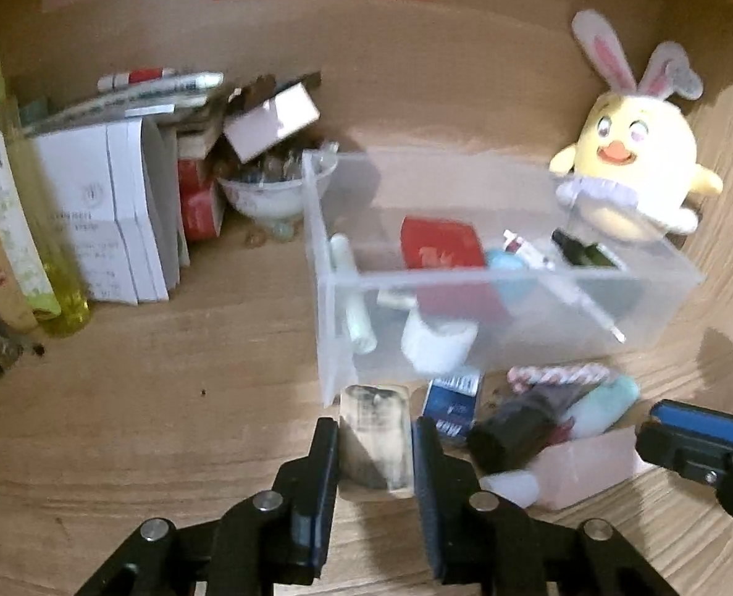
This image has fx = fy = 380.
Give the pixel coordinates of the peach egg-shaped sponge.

I can't spot any peach egg-shaped sponge.

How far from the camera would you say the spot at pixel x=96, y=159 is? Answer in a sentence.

Its depth is about 6.9 in.

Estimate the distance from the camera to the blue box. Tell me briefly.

About 7.5 in.

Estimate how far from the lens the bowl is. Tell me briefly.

Estimated at 11.1 in.

